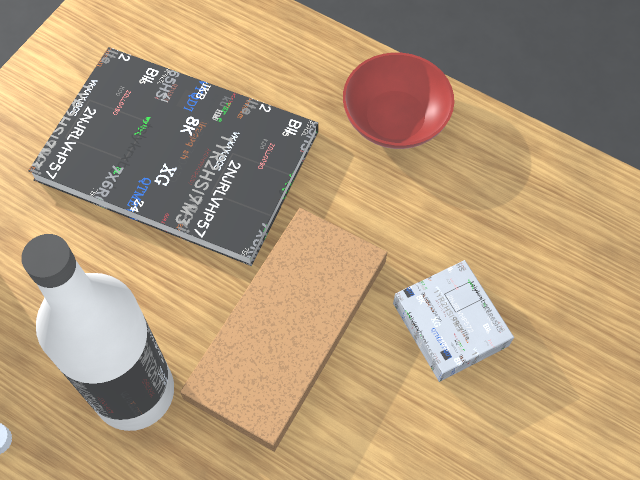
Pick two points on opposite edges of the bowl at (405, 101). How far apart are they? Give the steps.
Actual size ≈ 11.5 cm
Edge pixels: (343, 101), (453, 101)
Size in pixels = 453 - 343 = 110 px
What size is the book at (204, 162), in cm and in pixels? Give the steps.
Actual size ≈ 25.2 cm
Edge pixels: (68, 109), (286, 195)
Size in pixels = √((286 - 68)² + (195 - 109)²) = 234 px
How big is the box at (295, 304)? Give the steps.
Actual size ≈ 21.7 cm
Edge pixels: (226, 423), (340, 228)
Size in pixels = √((340 - 226)² + (423 - 228)²) = 226 px
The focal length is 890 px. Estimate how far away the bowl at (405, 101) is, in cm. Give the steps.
Depth = focal length × actual size / size in pixels = 890 × 11.5 / 110 = 93.0 cm
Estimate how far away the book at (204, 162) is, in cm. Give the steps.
Depth = focal length × actual size / size in pixels = 890 × 25.2 / 234 = 95.8 cm
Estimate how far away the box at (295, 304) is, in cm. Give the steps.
Depth = focal length × actual size / size in pixels = 890 × 21.7 / 226 = 85.5 cm
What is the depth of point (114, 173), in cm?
90.8
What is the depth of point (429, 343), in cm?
82.4
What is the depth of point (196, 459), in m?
0.804
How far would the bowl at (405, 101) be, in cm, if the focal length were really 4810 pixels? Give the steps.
Depth = focal length × actual size / size in pixels = 4810 × 11.5 / 110 = 502.9 cm
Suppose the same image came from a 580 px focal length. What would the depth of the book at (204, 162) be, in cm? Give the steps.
Depth = focal length × actual size / size in pixels = 580 × 25.2 / 234 = 62.5 cm
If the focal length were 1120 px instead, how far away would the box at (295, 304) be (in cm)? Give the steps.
Depth = focal length × actual size / size in pixels = 1120 × 21.7 / 226 = 107.5 cm
